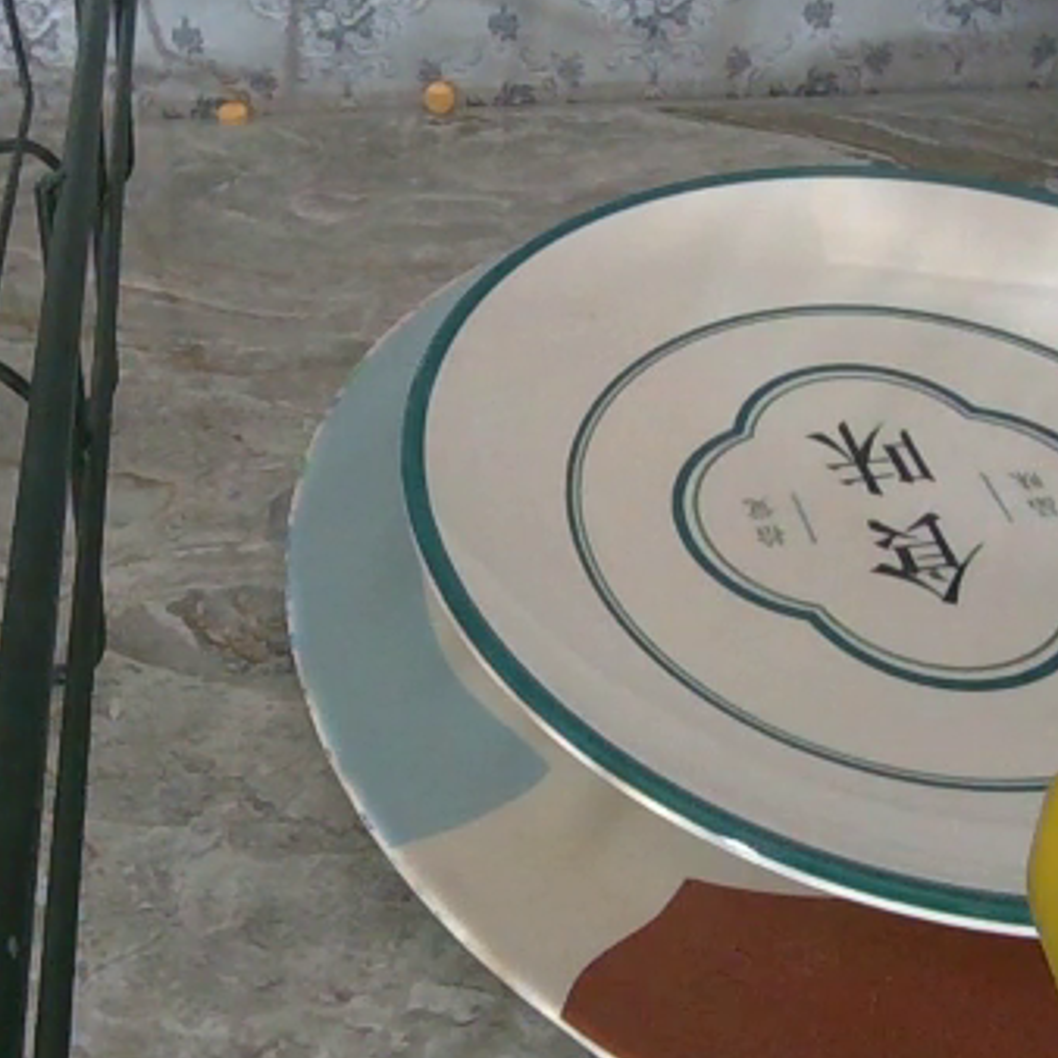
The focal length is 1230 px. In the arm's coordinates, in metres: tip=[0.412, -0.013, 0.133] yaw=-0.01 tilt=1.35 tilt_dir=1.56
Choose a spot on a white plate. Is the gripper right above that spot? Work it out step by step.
White plate: pixel (887, 486)
Going straight down, the gripper lands: below the image
Offset right in the image ≈ 0.092 m
Offset up in the image ≈ 0.130 m
Image right, in the arm's axes = (cos(yaw), sin(yaw)) = (cos(-0.01), sin(-0.01)) = (1.000, -0.010)
Image up, in the arm's axes = (-sin(yaw), cos(yaw)) = (0.010, 1.000)
Move = offset right × image right + offset up × image up = 0.092 × (1.000, -0.010) + 0.130 × (0.010, 1.000) = (0.093, 0.129) m
Target = tip + move = (0.412, -0.013) + (0.093, 0.129) = (0.505, 0.116) m
Length of the move = √(0.093² + 0.129²) = 0.159 m
Lined up (within 0.02 m)? 0.159 ≥ 0.02, so no
